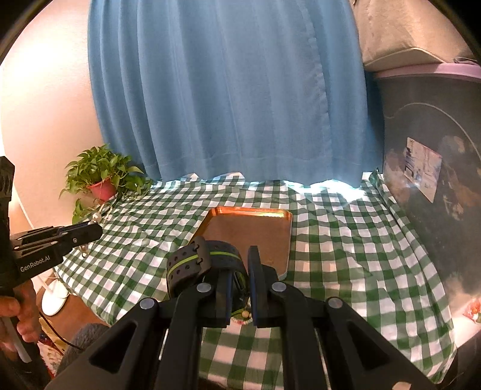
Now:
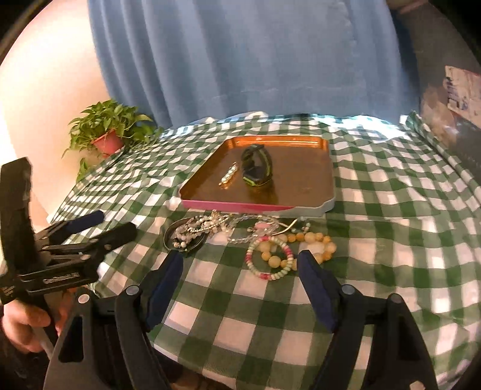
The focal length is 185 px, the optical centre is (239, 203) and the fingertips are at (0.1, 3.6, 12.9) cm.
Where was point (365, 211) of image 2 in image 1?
[309, 279]
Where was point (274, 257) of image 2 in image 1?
[245, 311]
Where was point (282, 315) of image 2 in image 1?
[250, 343]
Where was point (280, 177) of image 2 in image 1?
[251, 246]
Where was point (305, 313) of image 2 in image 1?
[263, 342]
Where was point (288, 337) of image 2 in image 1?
[254, 354]
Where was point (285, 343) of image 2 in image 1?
[252, 357]
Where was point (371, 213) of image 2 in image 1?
[313, 280]
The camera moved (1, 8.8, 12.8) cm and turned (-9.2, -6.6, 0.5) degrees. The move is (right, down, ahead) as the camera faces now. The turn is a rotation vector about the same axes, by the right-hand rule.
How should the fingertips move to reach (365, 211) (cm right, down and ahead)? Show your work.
Match in image 1: (309, 279)
Lens distortion: too large to triangulate
Depth by eye: about 21.1 cm
Right of the camera: about 17.3 cm
Down from the camera: about 1.1 cm
From the fingertips = (right, down, depth) - fingertips = (17.3, 1.1, 21.1) - (0.1, 3.6, 12.9) = (17.2, -2.5, 8.2) cm
Is that point where the fingertips would close? no
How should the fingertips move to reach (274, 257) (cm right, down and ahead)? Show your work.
Match in image 1: (245, 311)
Lens distortion: too large to triangulate
Depth by eye: about 18.7 cm
Right of the camera: about 3.7 cm
Down from the camera: about 5.7 cm
From the fingertips = (right, down, depth) - fingertips = (3.7, 5.7, 18.7) - (0.1, 3.6, 12.9) = (3.6, 2.1, 5.8) cm
Is that point where the fingertips would close? no
